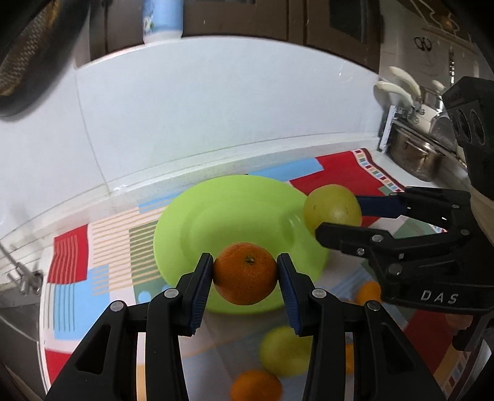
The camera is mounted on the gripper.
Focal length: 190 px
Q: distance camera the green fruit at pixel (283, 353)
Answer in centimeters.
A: 10.6 cm
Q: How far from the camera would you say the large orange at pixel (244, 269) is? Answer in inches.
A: 3.8 in
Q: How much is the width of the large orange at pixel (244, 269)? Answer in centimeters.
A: 3.8 cm
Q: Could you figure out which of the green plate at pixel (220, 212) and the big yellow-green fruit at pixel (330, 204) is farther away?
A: the green plate
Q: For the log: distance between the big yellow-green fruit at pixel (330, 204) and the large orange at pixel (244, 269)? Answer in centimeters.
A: 8.1 cm
